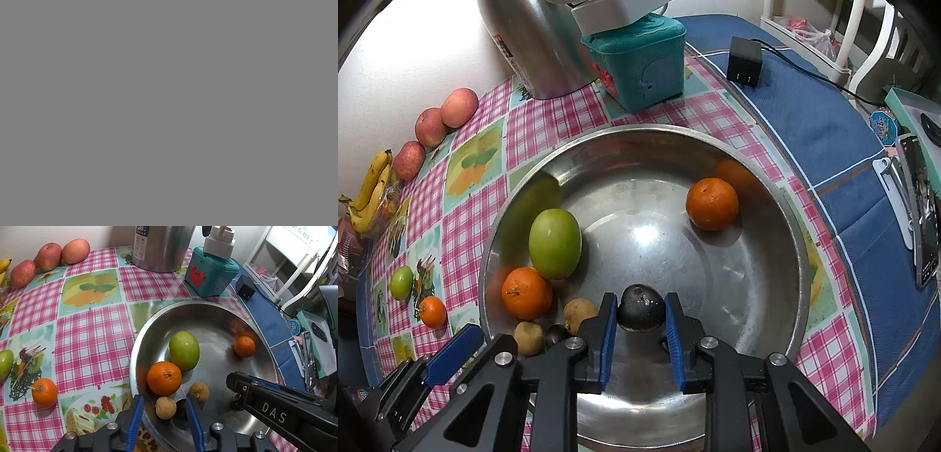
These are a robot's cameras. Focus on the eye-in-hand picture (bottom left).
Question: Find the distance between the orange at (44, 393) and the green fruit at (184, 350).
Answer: 17.3 centimeters

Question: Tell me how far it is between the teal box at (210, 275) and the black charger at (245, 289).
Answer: 13.9 centimeters

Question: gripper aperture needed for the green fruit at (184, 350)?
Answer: 3.8 centimeters

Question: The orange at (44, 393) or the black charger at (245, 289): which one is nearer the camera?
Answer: The orange

